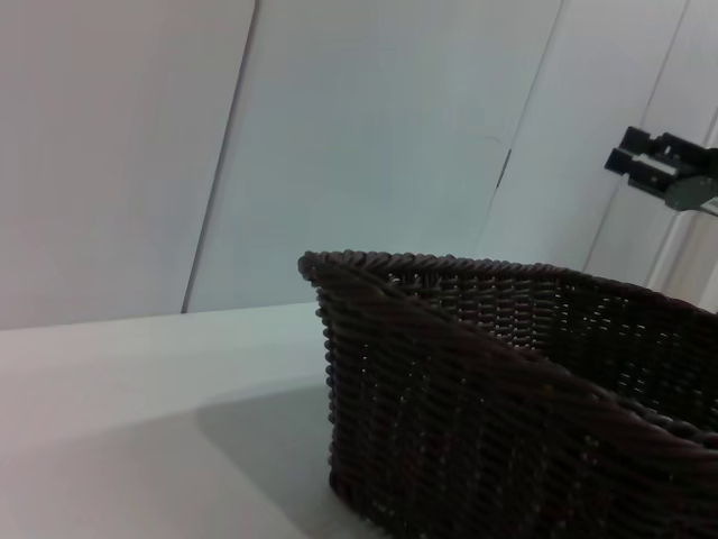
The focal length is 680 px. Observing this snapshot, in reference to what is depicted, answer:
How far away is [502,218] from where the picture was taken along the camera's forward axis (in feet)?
2.434

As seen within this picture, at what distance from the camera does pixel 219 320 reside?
0.520m

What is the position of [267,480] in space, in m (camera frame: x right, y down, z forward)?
(-0.042, 0.103, 0.341)

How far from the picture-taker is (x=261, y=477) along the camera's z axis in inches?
13.42

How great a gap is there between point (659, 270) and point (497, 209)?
50.3cm

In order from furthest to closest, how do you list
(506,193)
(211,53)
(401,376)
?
(506,193), (211,53), (401,376)

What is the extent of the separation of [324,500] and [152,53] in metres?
0.276

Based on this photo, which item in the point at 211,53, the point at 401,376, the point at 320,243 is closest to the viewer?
the point at 401,376

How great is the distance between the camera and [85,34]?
1.260 feet

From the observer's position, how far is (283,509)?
321 millimetres

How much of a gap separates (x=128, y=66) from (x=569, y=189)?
57.0 cm

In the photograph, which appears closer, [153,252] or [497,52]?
[153,252]

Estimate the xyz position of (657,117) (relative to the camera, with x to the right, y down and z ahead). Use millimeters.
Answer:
(401, -203, 904)

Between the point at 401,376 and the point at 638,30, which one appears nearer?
the point at 401,376

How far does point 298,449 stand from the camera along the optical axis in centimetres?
37.8

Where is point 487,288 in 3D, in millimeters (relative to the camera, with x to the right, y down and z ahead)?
(91, 10, 459)

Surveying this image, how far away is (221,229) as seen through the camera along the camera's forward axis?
0.496m

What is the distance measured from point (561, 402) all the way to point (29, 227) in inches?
12.56

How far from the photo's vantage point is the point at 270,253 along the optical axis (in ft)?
1.760

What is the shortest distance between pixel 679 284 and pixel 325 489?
3.100 feet

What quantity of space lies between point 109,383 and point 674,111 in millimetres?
838

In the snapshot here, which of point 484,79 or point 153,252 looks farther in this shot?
point 484,79

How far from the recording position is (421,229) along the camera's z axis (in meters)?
0.649
